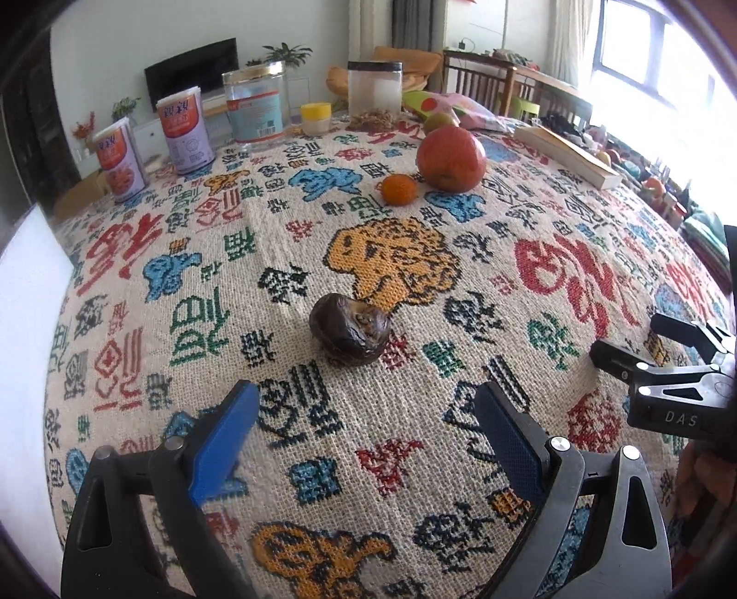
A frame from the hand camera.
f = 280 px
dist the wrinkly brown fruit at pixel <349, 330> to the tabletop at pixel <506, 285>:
121 millimetres.
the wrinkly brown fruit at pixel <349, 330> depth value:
124 millimetres.
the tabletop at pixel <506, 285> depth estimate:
180 millimetres.
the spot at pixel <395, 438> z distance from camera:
119 millimetres.
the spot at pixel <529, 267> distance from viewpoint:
193 millimetres.
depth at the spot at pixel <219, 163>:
319 millimetres.
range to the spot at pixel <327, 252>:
197 millimetres.
